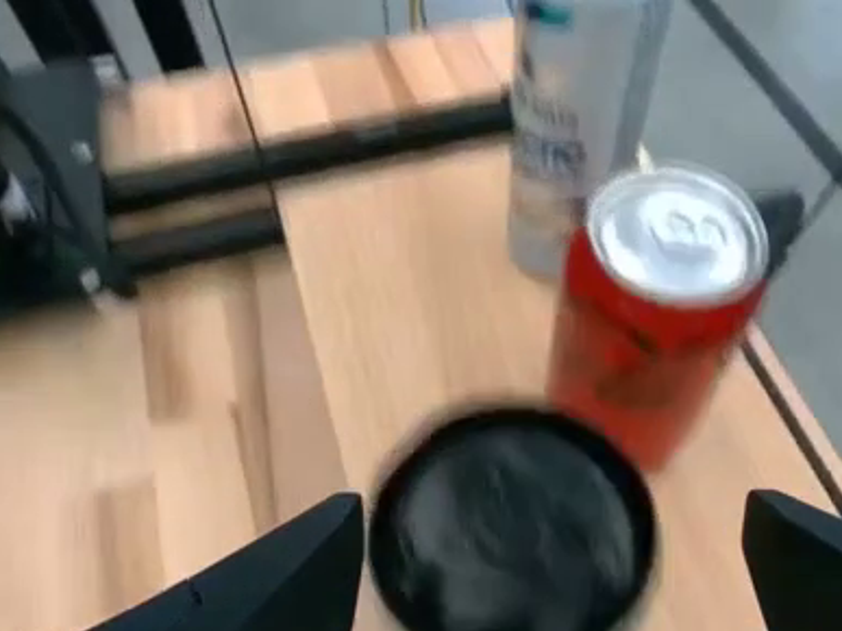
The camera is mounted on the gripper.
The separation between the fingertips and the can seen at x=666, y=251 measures 12.7 centimeters.
